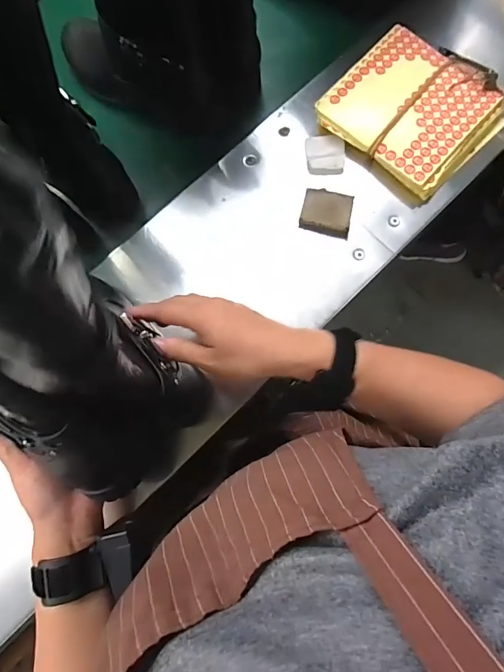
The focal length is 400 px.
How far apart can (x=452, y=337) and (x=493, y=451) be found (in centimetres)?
109.2

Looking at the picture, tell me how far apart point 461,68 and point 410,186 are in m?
0.17

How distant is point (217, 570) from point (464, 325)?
1.13 m

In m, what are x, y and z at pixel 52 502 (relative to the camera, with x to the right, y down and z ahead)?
(-0.168, 0.140, 0.340)

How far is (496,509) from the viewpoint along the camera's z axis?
0.621 feet

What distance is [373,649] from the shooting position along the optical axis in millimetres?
164

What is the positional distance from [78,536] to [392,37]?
661 millimetres

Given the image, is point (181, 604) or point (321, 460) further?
point (321, 460)

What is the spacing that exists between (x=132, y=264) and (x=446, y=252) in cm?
95.5

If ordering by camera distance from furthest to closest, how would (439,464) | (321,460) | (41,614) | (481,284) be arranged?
1. (481,284)
2. (41,614)
3. (321,460)
4. (439,464)

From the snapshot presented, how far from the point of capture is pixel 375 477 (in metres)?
0.23

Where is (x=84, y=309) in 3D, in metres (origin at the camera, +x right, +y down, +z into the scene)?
(-0.061, -0.010, 0.146)

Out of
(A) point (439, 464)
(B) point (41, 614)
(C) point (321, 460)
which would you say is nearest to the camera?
(A) point (439, 464)

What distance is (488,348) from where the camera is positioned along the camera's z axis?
113.0cm

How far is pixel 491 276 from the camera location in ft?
3.65

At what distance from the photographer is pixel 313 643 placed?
6.90 inches

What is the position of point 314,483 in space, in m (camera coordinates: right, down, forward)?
(0.038, 0.089, 0.239)

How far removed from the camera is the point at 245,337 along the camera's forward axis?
0.32 meters

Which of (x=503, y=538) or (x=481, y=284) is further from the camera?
(x=481, y=284)

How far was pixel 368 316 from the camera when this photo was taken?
119.2cm

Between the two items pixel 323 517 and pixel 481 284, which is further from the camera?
pixel 481 284

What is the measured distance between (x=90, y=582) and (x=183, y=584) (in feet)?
0.51

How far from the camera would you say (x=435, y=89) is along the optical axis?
476 mm
